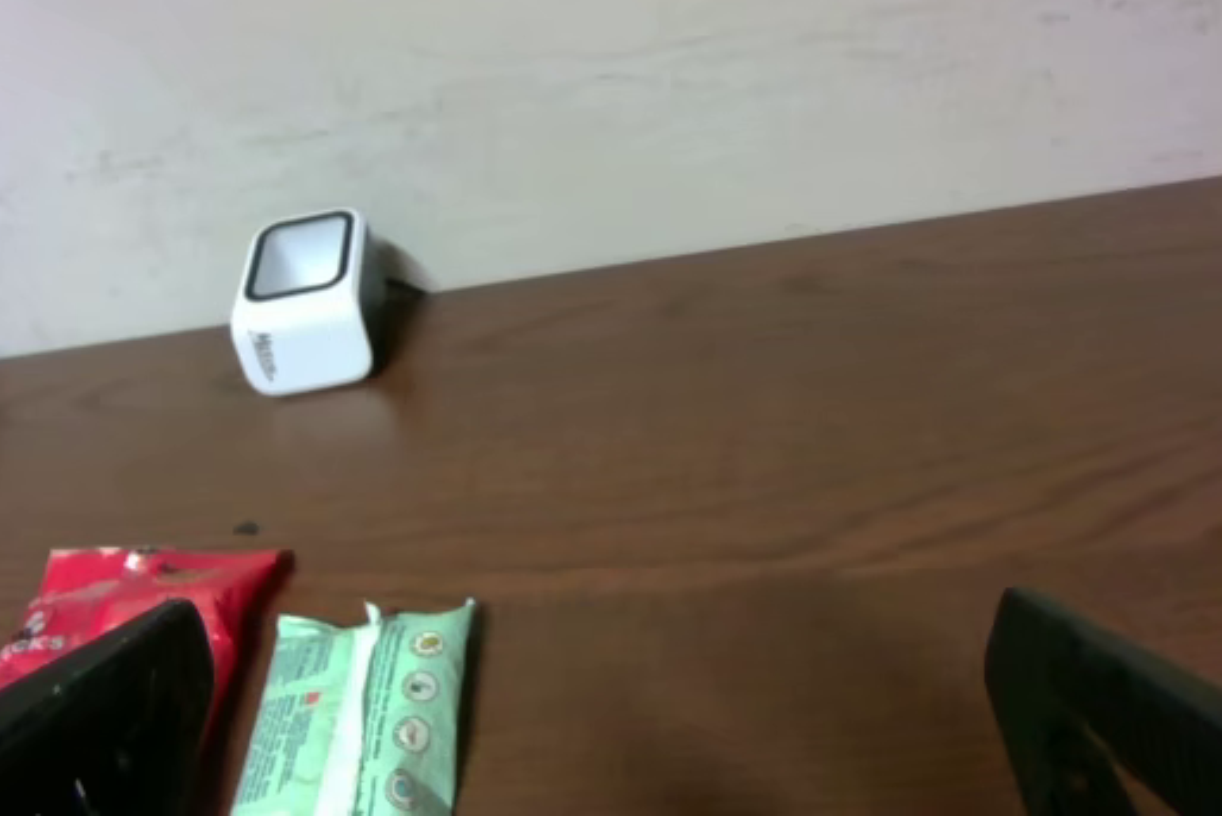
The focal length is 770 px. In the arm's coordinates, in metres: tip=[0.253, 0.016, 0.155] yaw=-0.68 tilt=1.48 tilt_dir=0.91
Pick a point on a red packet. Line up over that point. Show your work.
Red packet: pixel (105, 586)
Where the gripper would land: below the picture
Error right in the picture ~ -0.248 m
Error up in the picture ~ 0.187 m
Picture right, in the arm's axes = (cos(yaw), sin(yaw)) = (cos(-0.68), sin(-0.68)) = (0.778, -0.629)
Picture up, in the arm's axes = (-sin(yaw), cos(yaw)) = (0.629, 0.778)
Move = error right * picture right + error up * picture up = -0.248 * (0.778, -0.629) + 0.187 * (0.629, 0.778) = (-0.075, 0.301) m
Target = tip + move = (0.253, 0.016) + (-0.075, 0.301) = (0.178, 0.317) m
Distance to move = sqrt((-0.075)**2 + 0.301**2) = 0.310 m
Lined up before moving (within 0.02 m)? 0.310 >= 0.02, so no
